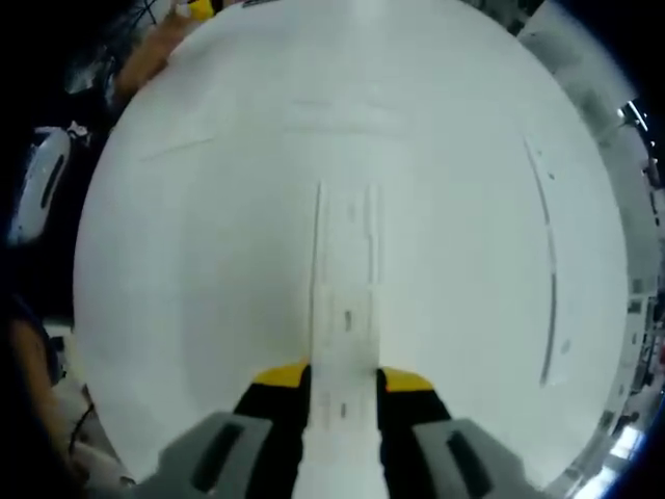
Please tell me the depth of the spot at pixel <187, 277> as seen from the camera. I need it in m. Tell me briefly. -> I'd estimate 0.127 metres.
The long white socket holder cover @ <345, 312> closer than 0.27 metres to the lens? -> Yes
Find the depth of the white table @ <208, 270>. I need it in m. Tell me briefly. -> Approximately 0.128 metres.
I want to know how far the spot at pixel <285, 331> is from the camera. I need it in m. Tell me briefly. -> 0.127 metres or so.
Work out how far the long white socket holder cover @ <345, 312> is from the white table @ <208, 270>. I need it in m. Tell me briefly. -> Straight line: 0.095 metres.
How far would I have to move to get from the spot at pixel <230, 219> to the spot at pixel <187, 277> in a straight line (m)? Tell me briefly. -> I'd say 0.052 metres.
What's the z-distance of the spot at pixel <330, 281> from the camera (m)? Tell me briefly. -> Roughly 0.122 metres from the viewpoint.
